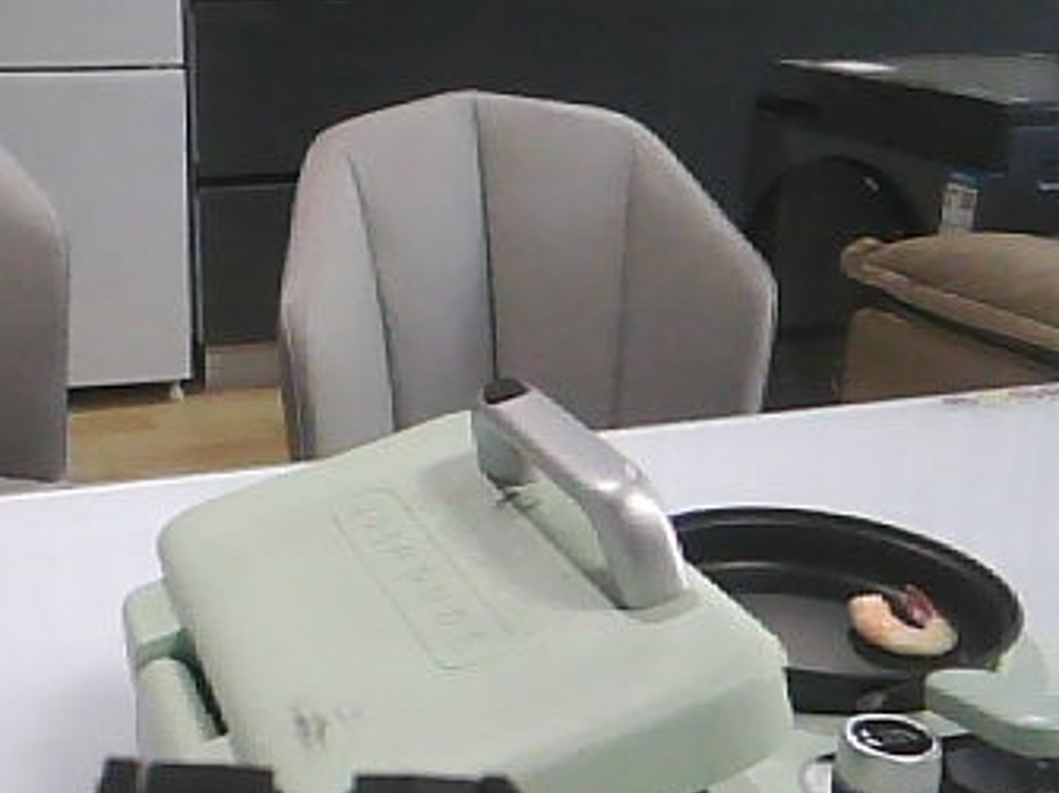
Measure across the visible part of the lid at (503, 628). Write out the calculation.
Actual size ~ 15.9 cm
Opposite edges: (225, 730), (682, 563)
Size in the image = sqrt((682 - 225)**2 + (730 - 563)**2) = 487 px
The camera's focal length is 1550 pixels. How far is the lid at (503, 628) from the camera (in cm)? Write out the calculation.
Depth = focal length * actual size / size in the image = 1550 * 15.9 / 487 = 50.6 cm
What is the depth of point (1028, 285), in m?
1.773
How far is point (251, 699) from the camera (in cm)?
51.8
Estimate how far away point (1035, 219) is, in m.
2.115
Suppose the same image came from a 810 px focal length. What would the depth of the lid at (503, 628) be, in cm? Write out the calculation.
Depth = focal length * actual size / size in the image = 810 * 15.9 / 487 = 26.4 cm
